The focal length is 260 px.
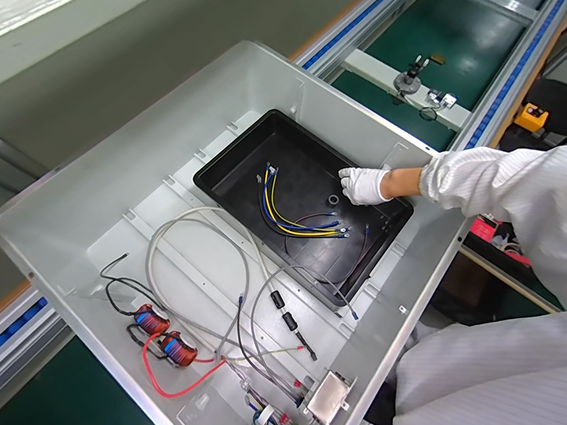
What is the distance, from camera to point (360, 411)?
352 mm

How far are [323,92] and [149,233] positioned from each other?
0.52 m

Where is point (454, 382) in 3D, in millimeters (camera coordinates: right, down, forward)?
(198, 197, 304)

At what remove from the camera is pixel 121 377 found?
34.8 centimetres

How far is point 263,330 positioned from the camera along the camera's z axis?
56.8 cm

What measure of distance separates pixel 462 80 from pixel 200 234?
1636 mm

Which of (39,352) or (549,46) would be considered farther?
(549,46)

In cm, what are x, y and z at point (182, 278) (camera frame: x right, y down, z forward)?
(-22.8, 14.9, 59.5)

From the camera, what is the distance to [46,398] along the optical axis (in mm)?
794

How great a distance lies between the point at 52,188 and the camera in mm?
510

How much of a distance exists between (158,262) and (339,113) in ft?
1.76

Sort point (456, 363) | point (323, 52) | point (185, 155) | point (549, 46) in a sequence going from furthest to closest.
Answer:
point (323, 52), point (549, 46), point (185, 155), point (456, 363)

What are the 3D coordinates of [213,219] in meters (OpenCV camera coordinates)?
(-0.175, 0.017, 0.654)

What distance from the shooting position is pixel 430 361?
1.083 ft

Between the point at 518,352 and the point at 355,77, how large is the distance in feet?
3.77

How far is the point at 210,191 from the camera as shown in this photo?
1.948 feet

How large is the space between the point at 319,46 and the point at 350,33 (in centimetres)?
25.2

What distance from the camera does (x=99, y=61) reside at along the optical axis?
1132 mm

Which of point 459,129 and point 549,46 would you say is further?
point 549,46

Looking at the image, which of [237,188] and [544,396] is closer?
[544,396]

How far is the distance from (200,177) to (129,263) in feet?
0.84

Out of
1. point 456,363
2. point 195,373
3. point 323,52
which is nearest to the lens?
point 456,363

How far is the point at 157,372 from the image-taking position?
47.7cm
